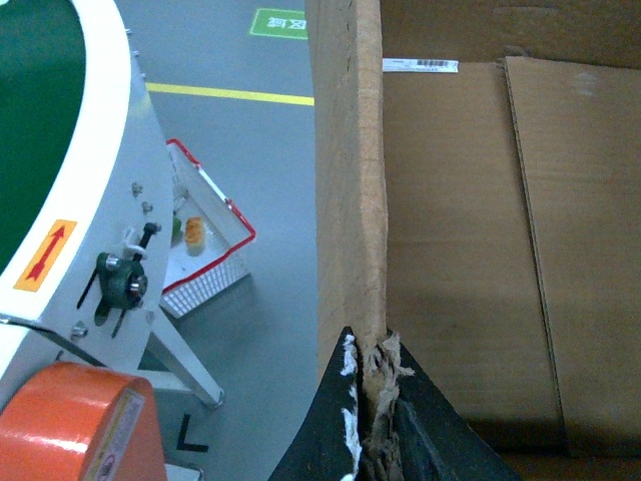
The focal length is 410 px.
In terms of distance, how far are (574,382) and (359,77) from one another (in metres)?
0.253

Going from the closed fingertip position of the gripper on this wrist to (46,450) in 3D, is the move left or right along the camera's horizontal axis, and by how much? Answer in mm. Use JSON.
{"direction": "left", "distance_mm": 233}

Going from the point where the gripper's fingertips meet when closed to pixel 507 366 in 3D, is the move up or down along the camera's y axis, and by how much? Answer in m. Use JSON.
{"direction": "down", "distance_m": 0.051}

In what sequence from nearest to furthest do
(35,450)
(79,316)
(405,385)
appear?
(405,385) < (35,450) < (79,316)

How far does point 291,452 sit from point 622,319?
0.289 m

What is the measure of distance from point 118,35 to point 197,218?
2.650 ft

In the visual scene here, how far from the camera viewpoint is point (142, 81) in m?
0.625

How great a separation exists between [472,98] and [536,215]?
0.106 meters

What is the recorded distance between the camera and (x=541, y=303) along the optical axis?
272mm

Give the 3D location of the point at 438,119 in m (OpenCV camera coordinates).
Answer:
(0.083, -0.101, 0.312)

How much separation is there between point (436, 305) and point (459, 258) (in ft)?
0.124

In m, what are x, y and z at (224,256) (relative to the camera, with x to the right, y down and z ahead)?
(-0.288, 0.015, 1.102)

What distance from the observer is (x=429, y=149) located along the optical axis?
0.997 ft

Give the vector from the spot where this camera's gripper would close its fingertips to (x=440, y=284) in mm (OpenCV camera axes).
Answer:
(65, 0, 170)

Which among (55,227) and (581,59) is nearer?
(581,59)

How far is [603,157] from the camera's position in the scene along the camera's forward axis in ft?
1.009

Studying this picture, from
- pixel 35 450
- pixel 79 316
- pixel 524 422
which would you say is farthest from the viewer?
pixel 79 316

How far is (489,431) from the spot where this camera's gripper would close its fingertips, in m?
0.189

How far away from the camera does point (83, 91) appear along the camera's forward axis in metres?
0.557

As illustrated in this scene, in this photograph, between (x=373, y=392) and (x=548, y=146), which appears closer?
(x=373, y=392)

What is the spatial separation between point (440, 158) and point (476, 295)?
10.5 cm

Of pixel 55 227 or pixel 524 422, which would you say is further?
pixel 55 227

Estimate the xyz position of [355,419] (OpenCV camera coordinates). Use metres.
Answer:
(0.004, 0.028, 0.067)

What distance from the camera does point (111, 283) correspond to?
0.448m

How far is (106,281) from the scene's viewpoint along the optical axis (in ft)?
1.463

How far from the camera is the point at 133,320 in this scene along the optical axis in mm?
527

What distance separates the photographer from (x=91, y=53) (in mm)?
599
